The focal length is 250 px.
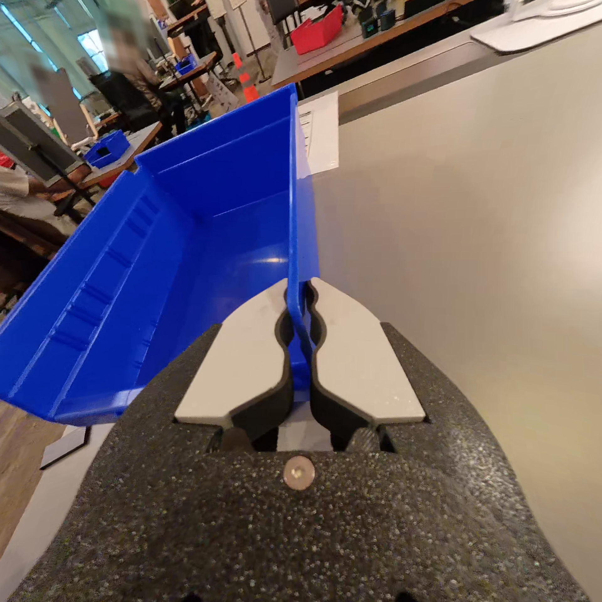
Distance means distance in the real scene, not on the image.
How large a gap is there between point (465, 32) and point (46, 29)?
23.797 feet

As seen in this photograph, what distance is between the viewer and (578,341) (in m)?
0.14

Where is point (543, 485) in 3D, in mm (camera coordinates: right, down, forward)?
(112, 86, 117)

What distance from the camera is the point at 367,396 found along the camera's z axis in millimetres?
69

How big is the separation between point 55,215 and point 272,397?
6.972 feet

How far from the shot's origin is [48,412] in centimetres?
17.6

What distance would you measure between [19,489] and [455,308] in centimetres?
220.1

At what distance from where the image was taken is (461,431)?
2.39 inches

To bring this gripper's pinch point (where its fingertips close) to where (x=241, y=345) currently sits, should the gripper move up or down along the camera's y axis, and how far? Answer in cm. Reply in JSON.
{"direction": "down", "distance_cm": 2.5}

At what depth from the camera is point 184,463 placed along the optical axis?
0.169 feet

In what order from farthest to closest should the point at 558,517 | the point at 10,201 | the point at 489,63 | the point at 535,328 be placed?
the point at 10,201
the point at 489,63
the point at 535,328
the point at 558,517

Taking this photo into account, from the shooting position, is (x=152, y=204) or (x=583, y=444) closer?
(x=583, y=444)

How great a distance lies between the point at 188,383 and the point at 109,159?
2405mm

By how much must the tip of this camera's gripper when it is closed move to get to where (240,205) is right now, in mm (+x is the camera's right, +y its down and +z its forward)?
(-85, -125, 213)

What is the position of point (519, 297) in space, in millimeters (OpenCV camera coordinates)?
(144, -2, 167)

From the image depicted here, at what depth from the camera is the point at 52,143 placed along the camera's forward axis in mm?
1300

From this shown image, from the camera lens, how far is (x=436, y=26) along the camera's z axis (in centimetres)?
121.6

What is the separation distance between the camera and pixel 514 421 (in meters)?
0.13

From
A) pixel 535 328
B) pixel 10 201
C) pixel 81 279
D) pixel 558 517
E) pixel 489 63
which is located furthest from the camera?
pixel 10 201

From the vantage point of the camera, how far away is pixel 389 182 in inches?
11.03

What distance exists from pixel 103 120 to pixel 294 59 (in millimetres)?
3283

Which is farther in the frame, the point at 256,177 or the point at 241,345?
the point at 256,177

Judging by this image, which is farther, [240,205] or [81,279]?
[240,205]

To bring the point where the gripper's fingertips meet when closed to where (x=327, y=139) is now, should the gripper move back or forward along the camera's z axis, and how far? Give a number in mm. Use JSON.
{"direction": "forward", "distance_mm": 246}

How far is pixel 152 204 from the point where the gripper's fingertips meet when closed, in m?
0.27

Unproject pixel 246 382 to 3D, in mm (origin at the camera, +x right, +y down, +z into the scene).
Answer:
(-16, 23, 72)

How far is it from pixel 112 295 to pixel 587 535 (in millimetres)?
342
